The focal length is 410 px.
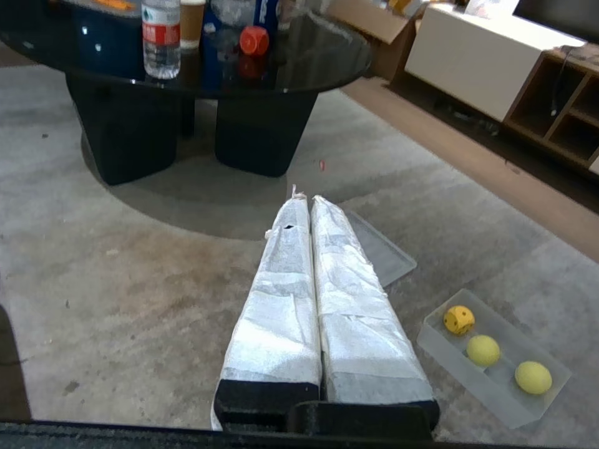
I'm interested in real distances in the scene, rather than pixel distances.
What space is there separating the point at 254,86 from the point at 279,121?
417 mm

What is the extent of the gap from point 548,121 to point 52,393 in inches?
78.68

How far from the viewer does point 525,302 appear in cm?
113.4

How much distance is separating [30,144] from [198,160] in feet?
1.75

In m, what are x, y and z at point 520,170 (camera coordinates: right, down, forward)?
(0.946, -0.229, 1.798)

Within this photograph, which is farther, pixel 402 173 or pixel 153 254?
pixel 402 173

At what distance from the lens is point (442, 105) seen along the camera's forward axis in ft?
7.25

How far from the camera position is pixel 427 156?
1718mm

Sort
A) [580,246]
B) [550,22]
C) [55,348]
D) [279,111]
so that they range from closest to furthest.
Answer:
1. [55,348]
2. [279,111]
3. [580,246]
4. [550,22]

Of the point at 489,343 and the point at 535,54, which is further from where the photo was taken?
the point at 535,54

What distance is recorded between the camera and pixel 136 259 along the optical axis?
3.161ft

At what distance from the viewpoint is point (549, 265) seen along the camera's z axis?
50.86 inches

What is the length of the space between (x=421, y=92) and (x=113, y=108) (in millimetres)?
1834

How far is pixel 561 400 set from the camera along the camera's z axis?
36.01 inches

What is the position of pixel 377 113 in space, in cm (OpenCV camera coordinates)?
(36.7, -52.4, 196.3)

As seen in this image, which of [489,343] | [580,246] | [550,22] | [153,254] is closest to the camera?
[489,343]

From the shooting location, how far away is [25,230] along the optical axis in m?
0.96

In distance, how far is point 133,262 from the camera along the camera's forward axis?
951 millimetres

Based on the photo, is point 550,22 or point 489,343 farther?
point 550,22

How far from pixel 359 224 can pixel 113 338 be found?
749mm

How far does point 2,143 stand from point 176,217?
0.65 metres

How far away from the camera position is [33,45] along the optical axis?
2.444 feet

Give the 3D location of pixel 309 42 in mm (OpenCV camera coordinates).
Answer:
(25, -485, 1089)
